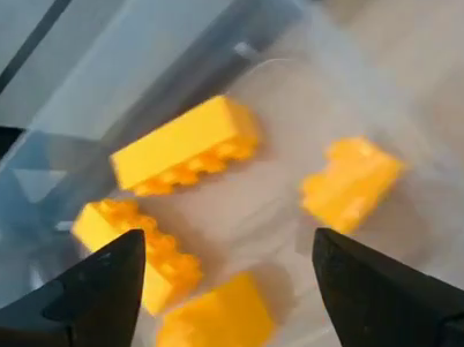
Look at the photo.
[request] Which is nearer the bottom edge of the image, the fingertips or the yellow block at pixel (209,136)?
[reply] The fingertips.
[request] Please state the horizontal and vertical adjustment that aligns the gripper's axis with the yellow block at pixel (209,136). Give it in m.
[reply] Left 0.005m / up 0.021m.
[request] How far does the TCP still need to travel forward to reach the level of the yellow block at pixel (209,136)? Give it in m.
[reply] 0.059m.
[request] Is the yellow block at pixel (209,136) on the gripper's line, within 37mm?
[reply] Yes
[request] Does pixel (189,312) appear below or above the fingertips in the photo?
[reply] Below.
